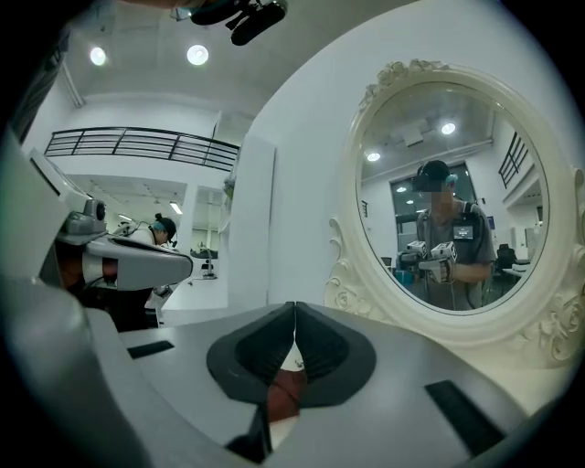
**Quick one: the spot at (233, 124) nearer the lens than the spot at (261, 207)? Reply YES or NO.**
NO

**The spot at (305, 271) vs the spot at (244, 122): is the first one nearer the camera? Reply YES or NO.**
YES

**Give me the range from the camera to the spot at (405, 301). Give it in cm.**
21.2 cm

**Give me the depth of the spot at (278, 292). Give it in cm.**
71.7 cm

